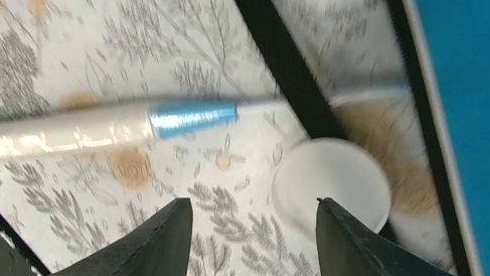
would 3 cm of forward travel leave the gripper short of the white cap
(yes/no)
yes
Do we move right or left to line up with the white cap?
right
